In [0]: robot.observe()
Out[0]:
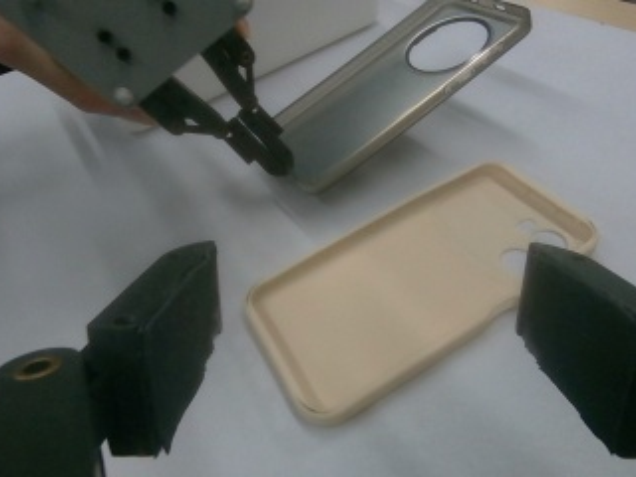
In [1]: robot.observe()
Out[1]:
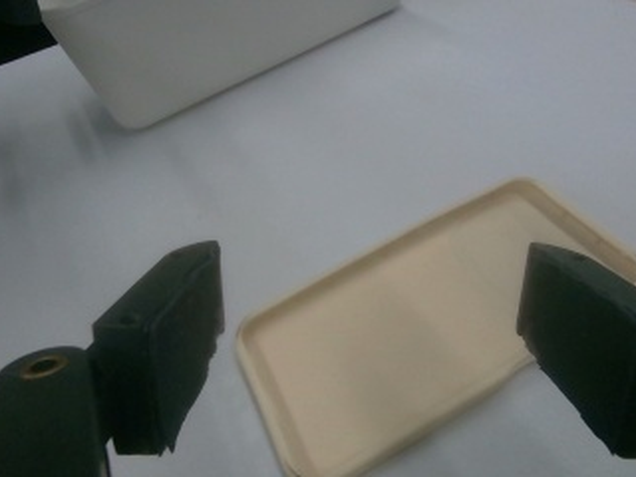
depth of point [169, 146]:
31.2 cm
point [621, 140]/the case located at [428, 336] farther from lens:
point [621, 140]
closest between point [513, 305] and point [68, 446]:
point [68, 446]
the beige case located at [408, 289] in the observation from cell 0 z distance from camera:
21.5 cm
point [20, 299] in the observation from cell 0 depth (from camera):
25.7 cm
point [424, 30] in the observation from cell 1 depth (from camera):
34.6 cm
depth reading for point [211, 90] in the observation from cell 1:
33.1 cm
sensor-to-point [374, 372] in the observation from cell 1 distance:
18.0 cm
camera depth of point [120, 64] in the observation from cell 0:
14.3 cm
